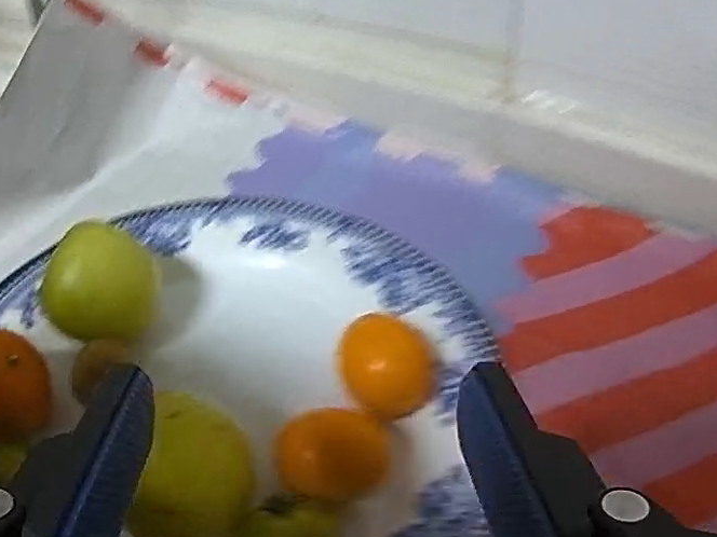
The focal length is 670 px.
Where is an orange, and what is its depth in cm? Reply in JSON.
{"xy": [335, 454], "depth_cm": 19.0}
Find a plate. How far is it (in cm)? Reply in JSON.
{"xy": [262, 279], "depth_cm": 27.8}
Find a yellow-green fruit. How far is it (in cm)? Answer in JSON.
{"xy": [197, 483], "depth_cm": 16.9}
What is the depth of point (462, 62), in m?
0.313
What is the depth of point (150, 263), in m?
0.250
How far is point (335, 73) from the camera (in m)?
0.344
